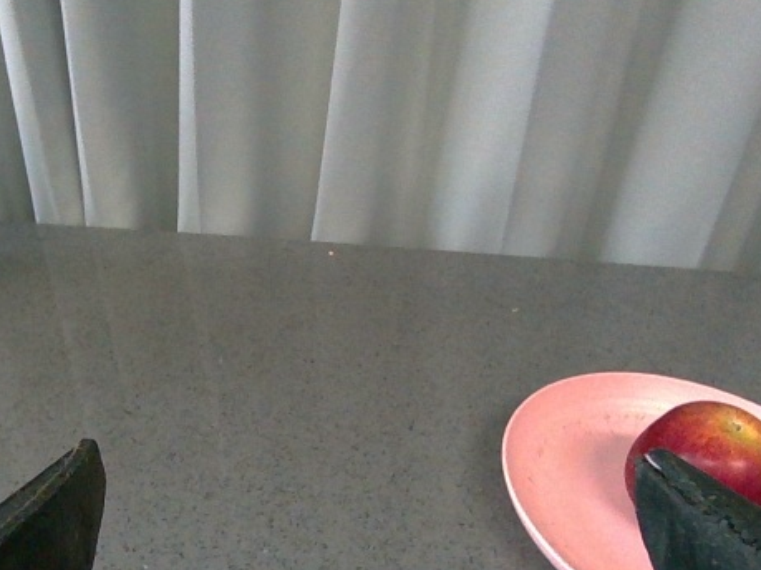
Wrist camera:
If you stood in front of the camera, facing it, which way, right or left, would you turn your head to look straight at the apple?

left

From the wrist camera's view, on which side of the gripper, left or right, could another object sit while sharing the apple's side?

right

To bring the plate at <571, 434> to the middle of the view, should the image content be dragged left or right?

left

